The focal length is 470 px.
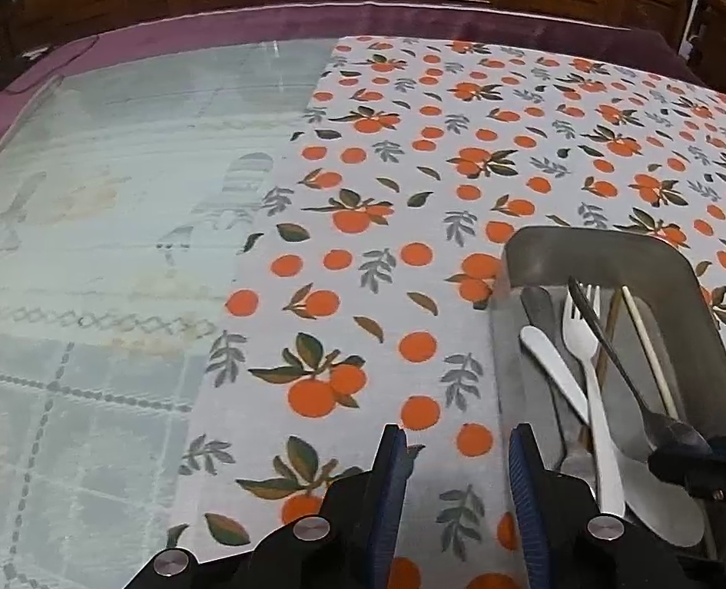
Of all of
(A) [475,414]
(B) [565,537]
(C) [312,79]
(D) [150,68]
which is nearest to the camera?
(B) [565,537]

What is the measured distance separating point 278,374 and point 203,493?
8.1 cm

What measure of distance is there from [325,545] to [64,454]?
0.258 meters

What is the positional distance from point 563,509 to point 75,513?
0.274m

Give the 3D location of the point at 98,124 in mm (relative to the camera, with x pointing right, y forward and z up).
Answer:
(-342, 501, 212)

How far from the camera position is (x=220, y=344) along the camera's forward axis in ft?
0.926

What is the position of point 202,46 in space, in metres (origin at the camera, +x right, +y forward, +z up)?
(-0.382, 0.911, 0.546)

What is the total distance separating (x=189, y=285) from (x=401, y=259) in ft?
0.498

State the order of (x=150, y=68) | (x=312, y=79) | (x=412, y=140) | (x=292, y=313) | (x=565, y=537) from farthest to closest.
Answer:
(x=150, y=68), (x=312, y=79), (x=412, y=140), (x=292, y=313), (x=565, y=537)

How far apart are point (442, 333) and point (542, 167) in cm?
20.3

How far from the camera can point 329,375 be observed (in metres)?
0.267

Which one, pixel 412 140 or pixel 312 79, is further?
pixel 312 79

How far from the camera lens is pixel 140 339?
0.973 ft

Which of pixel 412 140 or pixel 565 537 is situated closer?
pixel 565 537

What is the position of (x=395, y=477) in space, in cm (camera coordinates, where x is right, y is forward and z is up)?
(0.6, 10.5, -4.3)

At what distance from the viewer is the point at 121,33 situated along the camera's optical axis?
1108 millimetres

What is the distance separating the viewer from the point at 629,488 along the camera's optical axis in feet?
0.673

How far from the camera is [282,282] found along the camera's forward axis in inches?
12.30

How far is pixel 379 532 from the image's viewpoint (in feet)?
0.279

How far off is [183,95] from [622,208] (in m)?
0.501

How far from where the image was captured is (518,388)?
0.795ft

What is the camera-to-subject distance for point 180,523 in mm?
215

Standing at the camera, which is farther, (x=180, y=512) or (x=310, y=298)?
(x=310, y=298)
